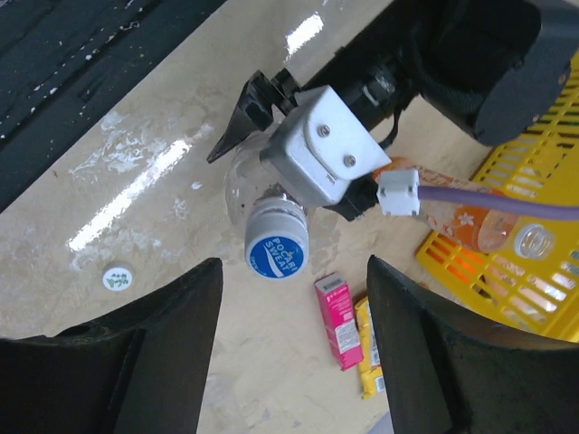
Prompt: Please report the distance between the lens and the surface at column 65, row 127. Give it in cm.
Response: 31.9 centimetres

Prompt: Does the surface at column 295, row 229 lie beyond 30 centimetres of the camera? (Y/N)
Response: N

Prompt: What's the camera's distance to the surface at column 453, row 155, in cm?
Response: 51.5 centimetres

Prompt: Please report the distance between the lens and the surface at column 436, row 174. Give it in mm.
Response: 393 millimetres

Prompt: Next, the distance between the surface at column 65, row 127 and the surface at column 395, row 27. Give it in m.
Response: 0.291 metres

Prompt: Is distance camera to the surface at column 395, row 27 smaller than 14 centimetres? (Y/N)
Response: N

